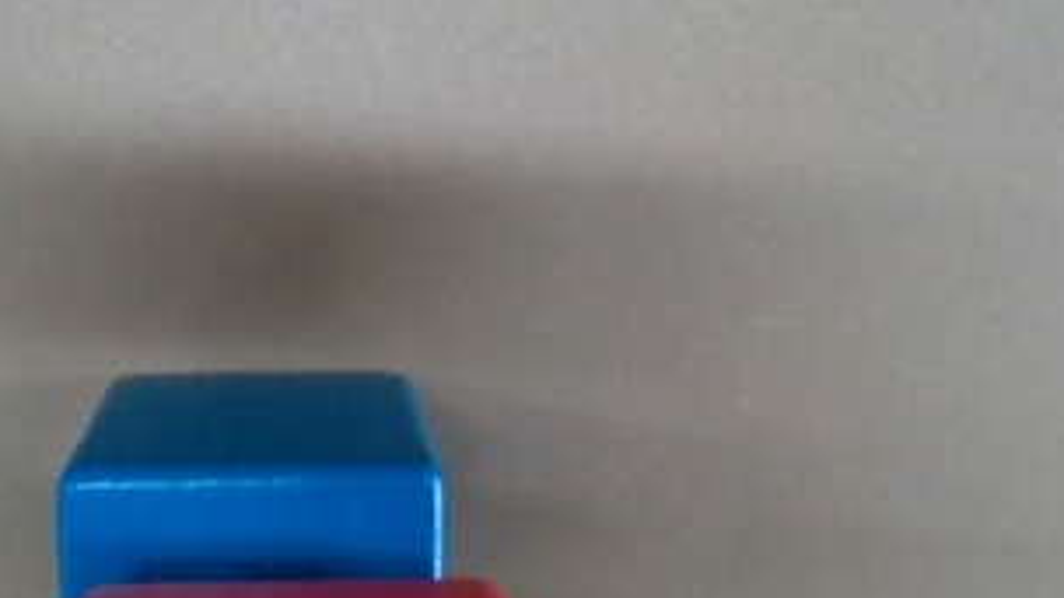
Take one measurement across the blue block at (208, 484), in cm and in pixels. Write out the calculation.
True size: about 4.8 cm
Opposite edges: (59, 500), (438, 461)
Size in pixels = sqrt((438 - 59)^2 + (500 - 461)^2) = 381 px
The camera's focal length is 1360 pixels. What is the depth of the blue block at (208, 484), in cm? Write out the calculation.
Distance = focal length * true size / size in pixels = 1360 * 4.8 / 381 = 17.1 cm
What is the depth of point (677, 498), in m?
0.23
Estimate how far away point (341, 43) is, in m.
0.21
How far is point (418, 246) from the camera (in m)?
0.21
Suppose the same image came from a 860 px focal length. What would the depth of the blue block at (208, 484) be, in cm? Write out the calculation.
Distance = focal length * true size / size in pixels = 860 * 4.8 / 381 = 10.8 cm
